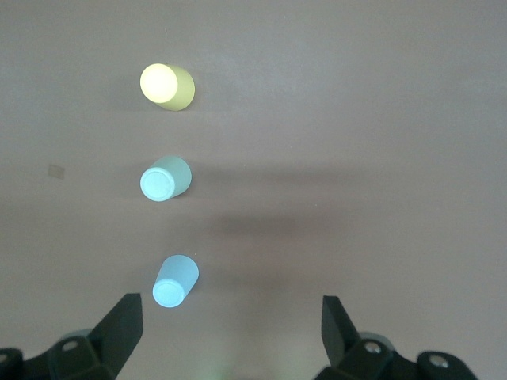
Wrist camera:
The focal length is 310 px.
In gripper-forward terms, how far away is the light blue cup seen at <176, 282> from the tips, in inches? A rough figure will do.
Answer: 14 inches
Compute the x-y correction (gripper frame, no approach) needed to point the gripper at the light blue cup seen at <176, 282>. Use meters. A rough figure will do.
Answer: left by 0.12 meters; down by 0.14 meters
